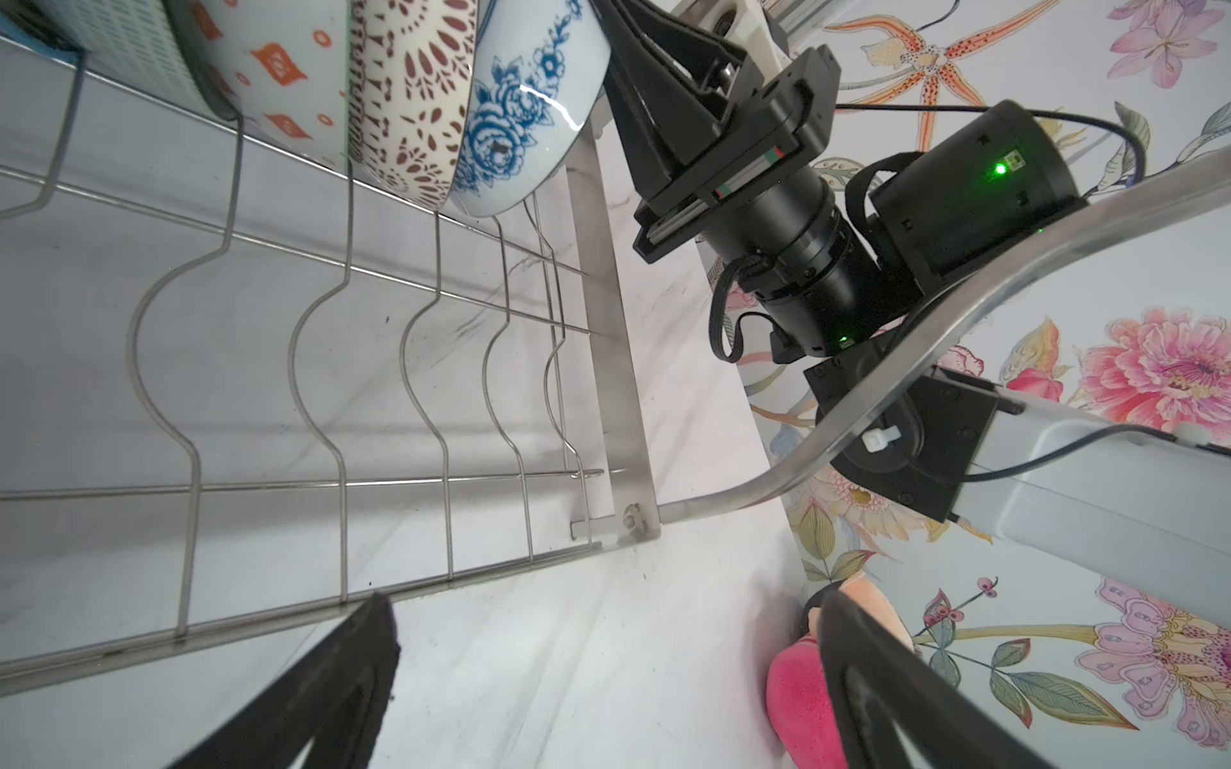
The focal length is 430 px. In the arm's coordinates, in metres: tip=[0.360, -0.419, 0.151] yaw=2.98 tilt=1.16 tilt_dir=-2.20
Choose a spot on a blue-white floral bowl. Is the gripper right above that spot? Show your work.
Blue-white floral bowl: at (520, 127)
Where the gripper would land: (363, 623)
Error right in the image ~ -0.022 m, after correcting for the viewing angle (in raw pixels, the point is right of the landing spot)
Error up in the image ~ 0.162 m
Image right, in the arm's axes = (cos(yaw), sin(yaw)) = (cos(2.98), sin(2.98)) = (-0.987, 0.161)
Image up, in the arm's axes = (-sin(yaw), cos(yaw)) = (-0.161, -0.987)
Move = error right * image right + error up * image up = -0.022 * (-0.987, 0.161) + 0.162 * (-0.161, -0.987) = (-0.004, -0.163) m
New position = tip + move = (0.360, -0.419) + (-0.004, -0.163) = (0.356, -0.582) m
Length of the move = sqrt((-0.004)**2 + (-0.163)**2) = 0.163 m
Lined up (within 0.02 m)? 0.163 >= 0.02, so no
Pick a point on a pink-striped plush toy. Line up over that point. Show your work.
Pink-striped plush toy: at (799, 693)
Where the gripper would land: (363, 623)
Error right in the image ~ 0.323 m
Error up in the image ~ -0.048 m
Image right, in the arm's axes = (cos(yaw), sin(yaw)) = (cos(2.98), sin(2.98)) = (-0.987, 0.161)
Image up, in the arm's axes = (-sin(yaw), cos(yaw)) = (-0.161, -0.987)
Move = error right * image right + error up * image up = 0.323 * (-0.987, 0.161) + (-0.048) * (-0.161, -0.987) = (-0.311, 0.099) m
New position = tip + move = (0.360, -0.419) + (-0.311, 0.099) = (0.049, -0.320) m
Length of the move = sqrt((-0.311)**2 + 0.099**2) = 0.326 m
Already lined up (within 0.02 m)? 0.326 >= 0.02, so no
